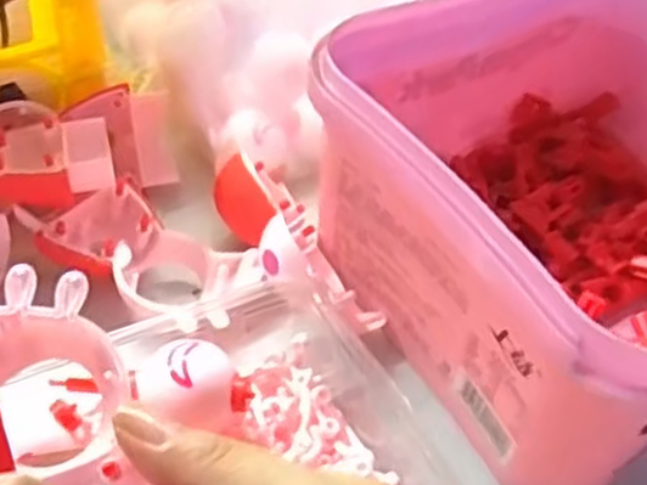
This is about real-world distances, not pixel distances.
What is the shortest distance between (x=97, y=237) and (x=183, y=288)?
0.153 feet

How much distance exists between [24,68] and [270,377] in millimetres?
194

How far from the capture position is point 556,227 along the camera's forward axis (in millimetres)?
413

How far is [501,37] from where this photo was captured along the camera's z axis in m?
0.41

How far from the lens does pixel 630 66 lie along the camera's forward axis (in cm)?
44.4

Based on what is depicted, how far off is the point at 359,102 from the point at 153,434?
15.7 cm

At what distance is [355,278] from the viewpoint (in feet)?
1.27

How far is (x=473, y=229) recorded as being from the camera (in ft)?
0.94

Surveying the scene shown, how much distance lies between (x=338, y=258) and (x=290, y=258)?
0.05 metres

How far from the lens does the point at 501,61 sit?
1.385ft

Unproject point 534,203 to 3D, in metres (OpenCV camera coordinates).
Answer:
(0.098, -0.017, 0.415)

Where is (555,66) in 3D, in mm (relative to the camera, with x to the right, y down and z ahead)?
(116, -88, 450)

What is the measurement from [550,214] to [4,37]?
261mm

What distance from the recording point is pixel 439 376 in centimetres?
35.5

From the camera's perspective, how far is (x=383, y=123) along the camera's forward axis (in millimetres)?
314

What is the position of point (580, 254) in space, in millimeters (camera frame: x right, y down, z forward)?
(115, 6, 396)

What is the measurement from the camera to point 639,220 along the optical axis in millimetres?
422
